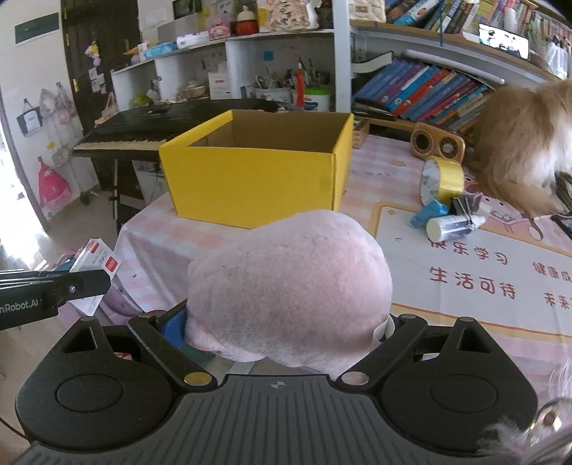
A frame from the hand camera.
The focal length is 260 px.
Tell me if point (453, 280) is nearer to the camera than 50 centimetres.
yes

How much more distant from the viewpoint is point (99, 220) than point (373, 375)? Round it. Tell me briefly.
Around 175 centimetres, I think.

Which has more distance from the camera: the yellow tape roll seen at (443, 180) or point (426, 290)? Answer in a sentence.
That's the yellow tape roll seen at (443, 180).

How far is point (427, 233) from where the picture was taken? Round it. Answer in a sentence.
Its depth is about 32 centimetres.

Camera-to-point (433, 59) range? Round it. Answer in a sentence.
I'd estimate 50 centimetres.

